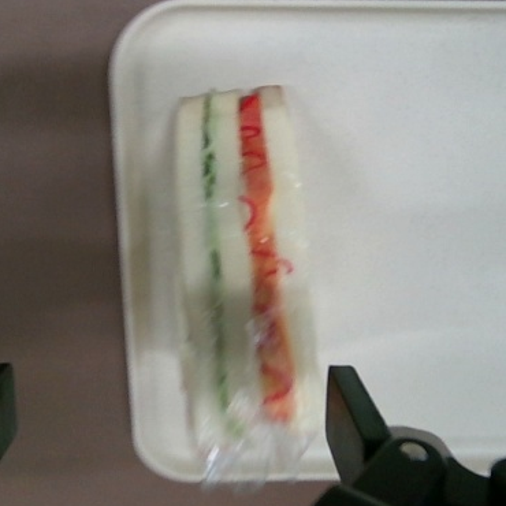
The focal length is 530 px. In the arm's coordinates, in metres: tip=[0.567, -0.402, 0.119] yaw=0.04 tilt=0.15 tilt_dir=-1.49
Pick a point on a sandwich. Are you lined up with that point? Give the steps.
Sandwich: pixel (241, 264)
Spot straight below the gripper: (179, 323)
Error right in the picture ~ 0.023 m
Error up in the picture ~ 0.021 m
Picture right, in the arm's axes = (cos(yaw), sin(yaw)) = (cos(0.04), sin(0.04)) = (0.999, 0.040)
Picture up, in the arm's axes = (-sin(yaw), cos(yaw)) = (-0.040, 0.999)
Move = error right * picture right + error up * picture up = 0.023 * (0.999, 0.040) + 0.021 * (-0.040, 0.999) = (0.022, 0.022) m
Target = tip + move = (0.567, -0.402) + (0.022, 0.022) = (0.589, -0.380) m
Distance to move = sqrt(0.022**2 + 0.022**2) = 0.031 m
Lined up (within 0.02 m)? 0.031 >= 0.02, so no
